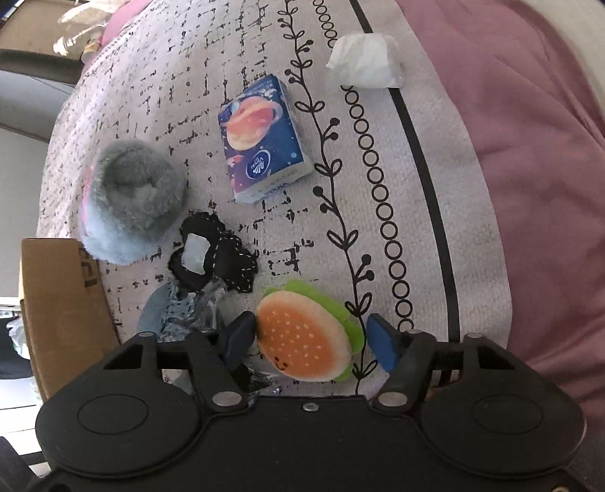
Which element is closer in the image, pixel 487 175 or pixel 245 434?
pixel 245 434

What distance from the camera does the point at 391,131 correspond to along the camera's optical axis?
151mm

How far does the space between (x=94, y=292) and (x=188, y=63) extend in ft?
0.82

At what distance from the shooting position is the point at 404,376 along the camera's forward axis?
65 mm

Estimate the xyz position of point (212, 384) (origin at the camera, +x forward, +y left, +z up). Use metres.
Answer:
(0.060, 0.024, -0.033)

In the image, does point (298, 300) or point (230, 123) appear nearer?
point (298, 300)

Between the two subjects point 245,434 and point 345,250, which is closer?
point 245,434

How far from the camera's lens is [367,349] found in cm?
14.4

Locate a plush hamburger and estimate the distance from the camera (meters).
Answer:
[304,336], 0.117 meters

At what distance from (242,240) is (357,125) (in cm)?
10.3

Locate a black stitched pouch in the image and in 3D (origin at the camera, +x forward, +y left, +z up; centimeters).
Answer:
(213, 260), at (17.0, 6.1, -0.7)

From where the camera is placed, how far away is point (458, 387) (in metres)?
0.06

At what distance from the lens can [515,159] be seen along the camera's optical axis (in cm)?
11.2

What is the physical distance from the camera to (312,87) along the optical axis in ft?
0.56

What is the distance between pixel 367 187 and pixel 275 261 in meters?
0.07

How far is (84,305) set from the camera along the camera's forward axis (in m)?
0.21

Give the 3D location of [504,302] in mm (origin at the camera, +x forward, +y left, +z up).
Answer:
(116, -97, -27)

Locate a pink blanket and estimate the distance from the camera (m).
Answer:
(529, 170), 0.106 m

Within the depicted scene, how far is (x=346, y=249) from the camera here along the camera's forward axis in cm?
15.5

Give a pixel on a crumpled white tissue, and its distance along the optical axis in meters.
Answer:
(365, 61), 0.133 meters

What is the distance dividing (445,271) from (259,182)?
0.367ft
